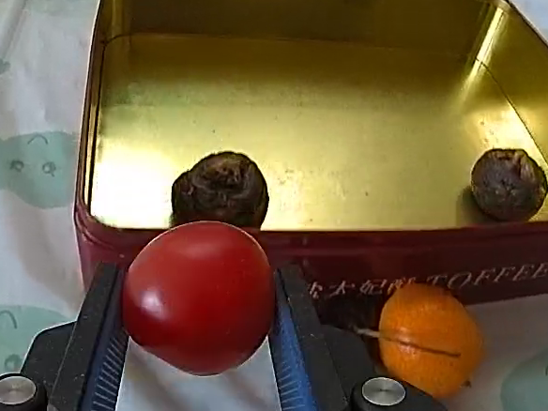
Prompt: Using the dark wrinkled fruit @ (220, 188) as the baseline, is the red tomato @ (200, 289) closer to the camera or farther from it?
Response: Closer.

Prompt: if the fingers only open to 1.4 cm, is the red tomato @ (200, 289) too wide for them?
Response: Yep.

